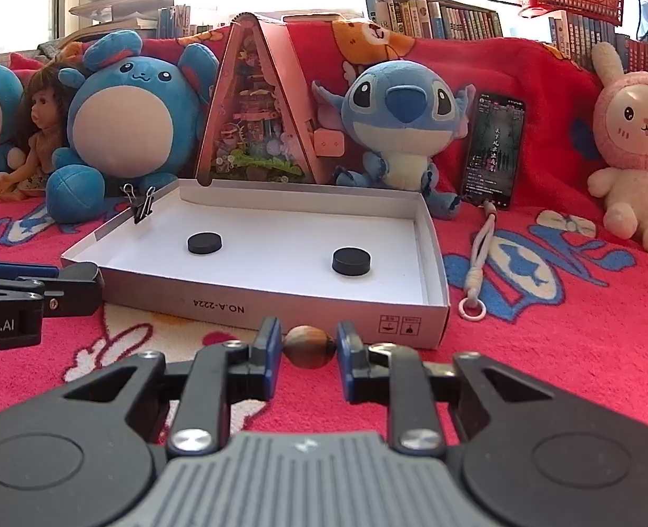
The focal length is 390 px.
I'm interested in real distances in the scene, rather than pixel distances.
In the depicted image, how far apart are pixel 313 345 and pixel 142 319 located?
0.655 ft

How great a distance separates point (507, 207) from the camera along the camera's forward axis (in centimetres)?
51.8

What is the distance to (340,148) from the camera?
1.622 ft

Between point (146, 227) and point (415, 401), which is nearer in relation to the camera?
point (415, 401)

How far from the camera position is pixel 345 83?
0.533 meters

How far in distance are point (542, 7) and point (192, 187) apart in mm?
612

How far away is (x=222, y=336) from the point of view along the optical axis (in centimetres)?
26.5

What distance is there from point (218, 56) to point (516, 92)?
44.8 cm

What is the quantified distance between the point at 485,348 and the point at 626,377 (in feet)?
0.388

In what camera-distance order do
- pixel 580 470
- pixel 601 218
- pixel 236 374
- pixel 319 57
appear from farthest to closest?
pixel 319 57 > pixel 601 218 > pixel 236 374 > pixel 580 470

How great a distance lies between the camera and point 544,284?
331 mm

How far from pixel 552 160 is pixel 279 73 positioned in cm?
41.1

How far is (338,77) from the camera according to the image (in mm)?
531

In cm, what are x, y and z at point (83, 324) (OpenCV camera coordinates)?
(-18.5, 5.0, 26.1)

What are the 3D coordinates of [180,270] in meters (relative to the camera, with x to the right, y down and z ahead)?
(-0.128, 0.007, 0.336)

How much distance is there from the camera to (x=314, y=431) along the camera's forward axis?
0.661ft

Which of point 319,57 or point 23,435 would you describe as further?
point 319,57

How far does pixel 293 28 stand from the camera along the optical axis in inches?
20.28

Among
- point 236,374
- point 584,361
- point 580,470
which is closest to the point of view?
point 580,470

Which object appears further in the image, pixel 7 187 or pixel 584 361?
pixel 7 187

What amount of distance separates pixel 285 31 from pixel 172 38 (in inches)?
7.03

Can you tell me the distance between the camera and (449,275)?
0.347m

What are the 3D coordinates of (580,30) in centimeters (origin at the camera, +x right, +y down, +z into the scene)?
(42.4, -36.4, 44.7)
